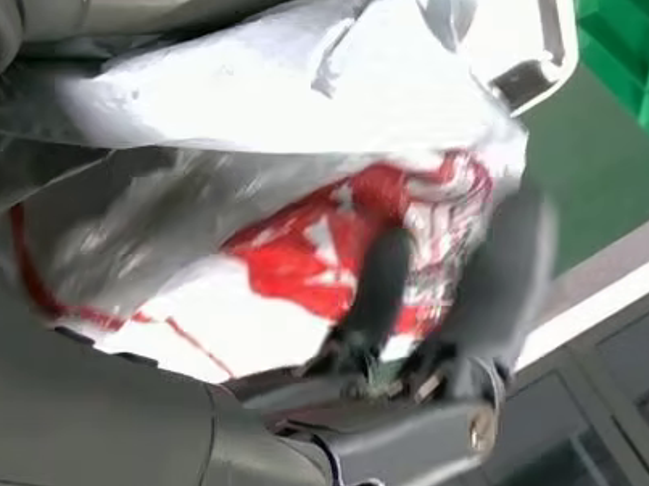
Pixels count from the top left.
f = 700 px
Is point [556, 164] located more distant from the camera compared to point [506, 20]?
yes
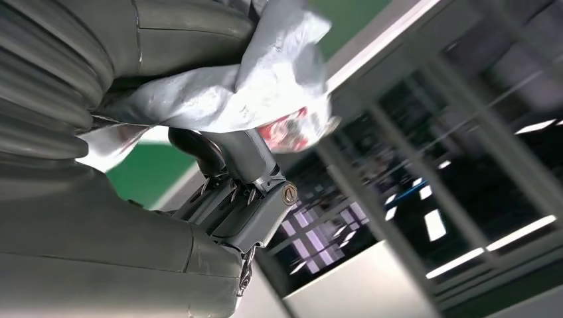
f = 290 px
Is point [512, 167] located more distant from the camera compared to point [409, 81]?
no
